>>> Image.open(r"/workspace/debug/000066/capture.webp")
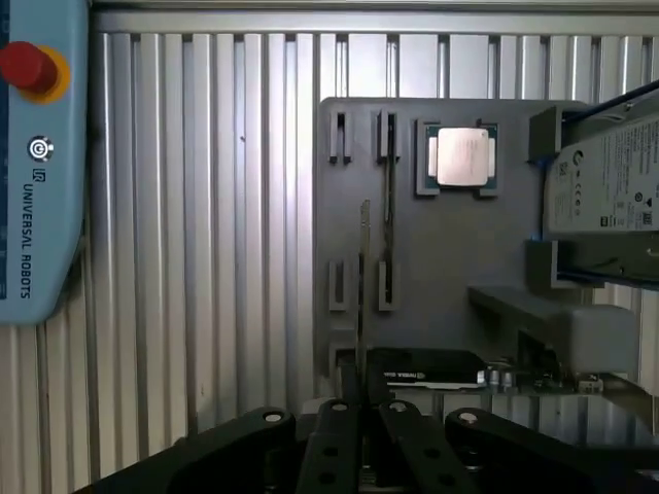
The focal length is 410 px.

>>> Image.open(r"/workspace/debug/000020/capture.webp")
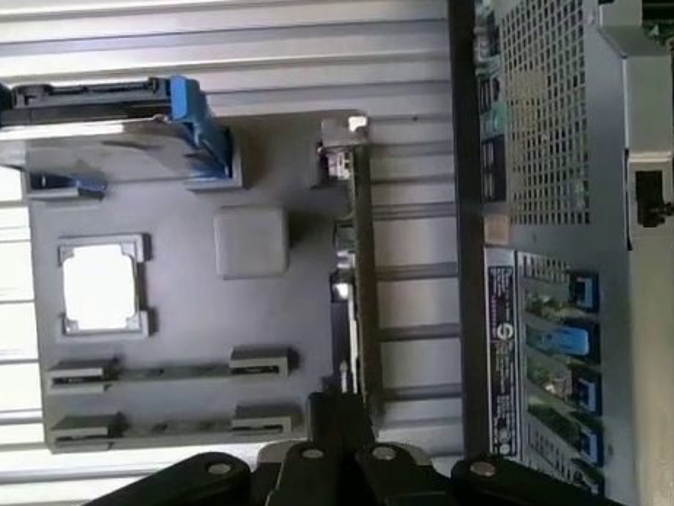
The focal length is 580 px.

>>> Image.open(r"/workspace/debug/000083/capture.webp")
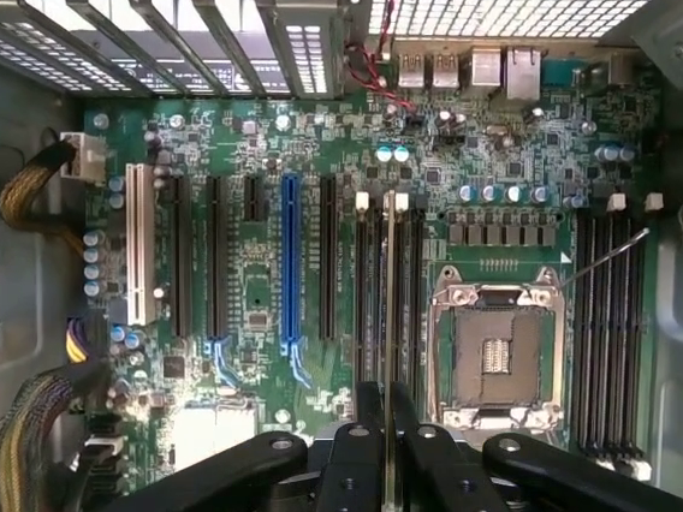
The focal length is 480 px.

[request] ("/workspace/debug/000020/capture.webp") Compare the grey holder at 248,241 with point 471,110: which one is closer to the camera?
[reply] grey holder at 248,241
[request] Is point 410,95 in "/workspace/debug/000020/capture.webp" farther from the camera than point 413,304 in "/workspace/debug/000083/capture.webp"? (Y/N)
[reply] Y
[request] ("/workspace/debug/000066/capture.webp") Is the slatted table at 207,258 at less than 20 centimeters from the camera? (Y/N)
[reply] N
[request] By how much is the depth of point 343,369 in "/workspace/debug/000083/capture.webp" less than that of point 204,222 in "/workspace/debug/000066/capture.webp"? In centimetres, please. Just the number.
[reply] 4.6
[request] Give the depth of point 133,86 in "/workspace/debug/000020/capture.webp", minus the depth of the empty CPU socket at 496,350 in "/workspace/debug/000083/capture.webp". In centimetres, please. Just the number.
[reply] -6.0
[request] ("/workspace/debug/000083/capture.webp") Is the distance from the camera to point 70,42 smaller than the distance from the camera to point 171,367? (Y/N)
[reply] Y
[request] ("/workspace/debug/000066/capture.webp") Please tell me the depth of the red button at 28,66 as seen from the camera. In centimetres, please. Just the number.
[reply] 24.8
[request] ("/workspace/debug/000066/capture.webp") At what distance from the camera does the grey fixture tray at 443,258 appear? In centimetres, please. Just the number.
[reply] 30.9
